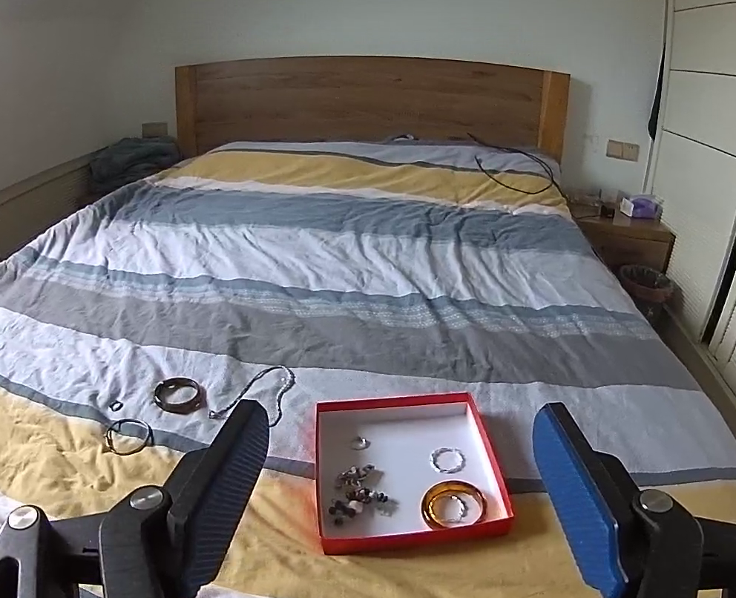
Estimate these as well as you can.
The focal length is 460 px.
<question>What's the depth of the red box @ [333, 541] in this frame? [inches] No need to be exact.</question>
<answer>16 in.</answer>
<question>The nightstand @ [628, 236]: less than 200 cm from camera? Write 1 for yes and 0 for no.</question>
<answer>1</answer>
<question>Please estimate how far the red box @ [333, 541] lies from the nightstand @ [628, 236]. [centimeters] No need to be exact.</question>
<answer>174 cm.</answer>
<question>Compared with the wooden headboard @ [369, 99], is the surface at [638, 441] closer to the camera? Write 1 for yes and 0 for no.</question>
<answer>1</answer>
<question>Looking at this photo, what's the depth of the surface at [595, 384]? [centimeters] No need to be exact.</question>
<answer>64 cm.</answer>
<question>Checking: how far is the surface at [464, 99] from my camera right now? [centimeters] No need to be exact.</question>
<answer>181 cm.</answer>
